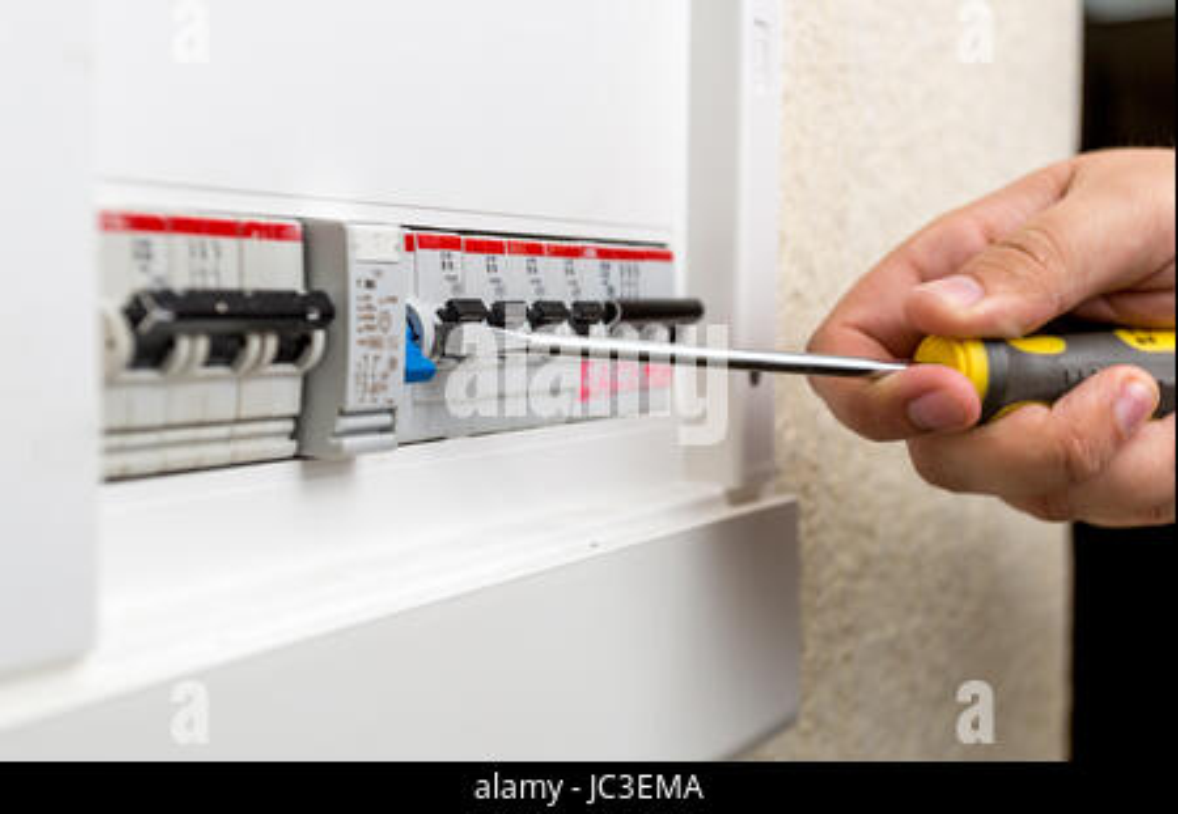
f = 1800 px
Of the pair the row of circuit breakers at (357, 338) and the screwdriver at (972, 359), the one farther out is the screwdriver.
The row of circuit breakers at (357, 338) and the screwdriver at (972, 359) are 15.6 cm apart.
